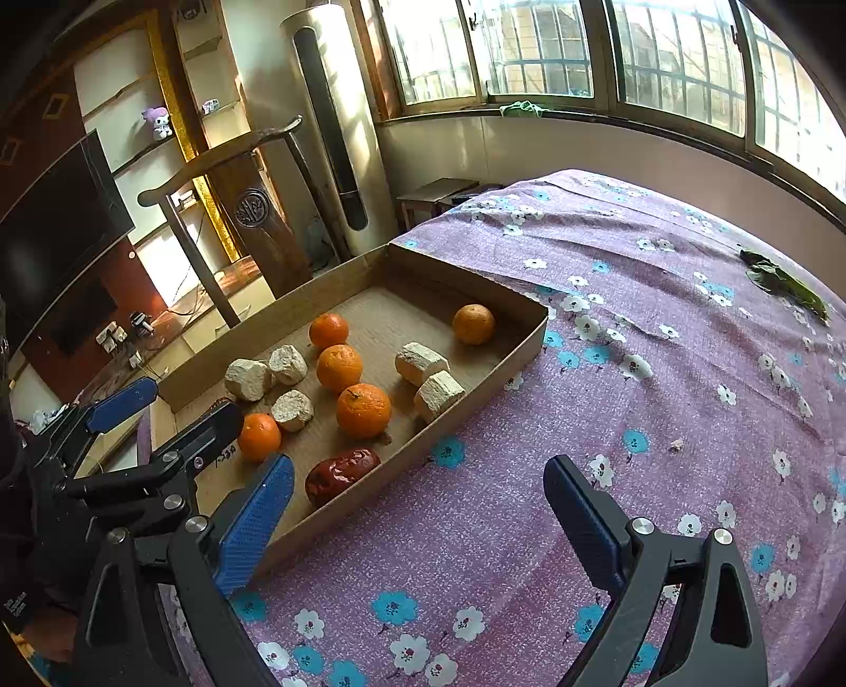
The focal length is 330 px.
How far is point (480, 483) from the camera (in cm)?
18.4
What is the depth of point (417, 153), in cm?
160.3
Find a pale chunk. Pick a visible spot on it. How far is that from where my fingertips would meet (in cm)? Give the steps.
Where the fingertips would meet: at (420, 454), depth ≈ 12.9 cm
Pale chunk: at (439, 392), depth ≈ 19.9 cm
Ahead = object depth − fingertip depth = 19.9 − 12.9 = 7.0 cm
Right of the fingertips ≈ 1.2 cm
Down from the fingertips ≈ -2.0 cm
Distance = √(ahead² + right² + down²) = √(7.0² + 1.2² + (-2.0)²) = 7.4 cm
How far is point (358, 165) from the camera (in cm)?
156.4
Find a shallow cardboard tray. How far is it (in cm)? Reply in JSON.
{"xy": [395, 294], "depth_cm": 33.0}
